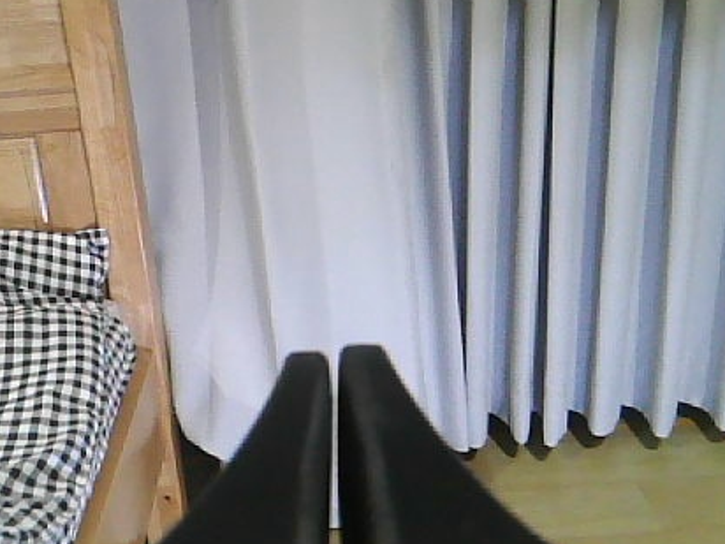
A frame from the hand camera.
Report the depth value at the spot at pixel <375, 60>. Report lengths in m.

Somewhere near 1.27 metres.

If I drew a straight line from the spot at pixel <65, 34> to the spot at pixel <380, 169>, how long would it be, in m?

I'd say 0.49 metres.

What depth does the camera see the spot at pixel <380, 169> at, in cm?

132 centimetres from the camera.

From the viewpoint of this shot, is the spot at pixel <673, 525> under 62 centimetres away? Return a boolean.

false

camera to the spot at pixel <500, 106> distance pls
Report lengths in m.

About 1.41 metres from the camera.

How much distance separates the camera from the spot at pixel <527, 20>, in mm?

Looks like 1354 millimetres.

